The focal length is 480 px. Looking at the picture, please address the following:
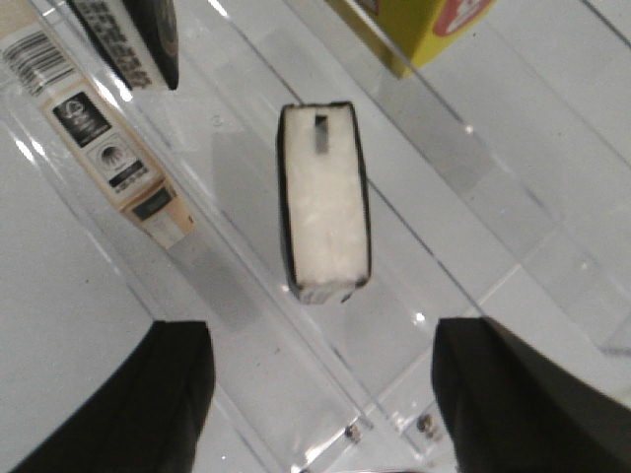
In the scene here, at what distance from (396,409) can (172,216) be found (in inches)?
6.33

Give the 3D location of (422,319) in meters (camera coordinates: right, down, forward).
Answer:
(0.064, 0.055, 0.284)

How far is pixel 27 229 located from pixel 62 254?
2.5 centimetres

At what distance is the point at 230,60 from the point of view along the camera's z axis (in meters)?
0.311

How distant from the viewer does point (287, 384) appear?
26.9cm

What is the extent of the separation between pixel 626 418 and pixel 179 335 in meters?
0.082

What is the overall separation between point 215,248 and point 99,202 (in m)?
0.072

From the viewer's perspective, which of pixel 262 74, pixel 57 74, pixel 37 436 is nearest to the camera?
pixel 57 74

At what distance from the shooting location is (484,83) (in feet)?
1.066

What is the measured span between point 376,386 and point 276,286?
79mm

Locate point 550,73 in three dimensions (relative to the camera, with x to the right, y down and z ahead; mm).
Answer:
(160, -102, 329)

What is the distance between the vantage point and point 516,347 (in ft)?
0.308

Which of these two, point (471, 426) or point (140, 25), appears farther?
point (140, 25)

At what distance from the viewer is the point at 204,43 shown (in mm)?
312

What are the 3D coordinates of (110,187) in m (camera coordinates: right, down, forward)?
(-0.082, -0.015, 0.198)

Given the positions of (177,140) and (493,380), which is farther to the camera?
(177,140)

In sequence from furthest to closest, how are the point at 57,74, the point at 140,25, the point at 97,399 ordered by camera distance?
the point at 57,74 > the point at 140,25 > the point at 97,399

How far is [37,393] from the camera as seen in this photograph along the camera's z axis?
0.844 ft

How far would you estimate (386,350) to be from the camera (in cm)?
27.8

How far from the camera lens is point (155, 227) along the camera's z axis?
231 millimetres

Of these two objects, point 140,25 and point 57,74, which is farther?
point 57,74

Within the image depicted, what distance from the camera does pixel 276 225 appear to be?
28.9 centimetres

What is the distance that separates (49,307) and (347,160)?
0.687 feet
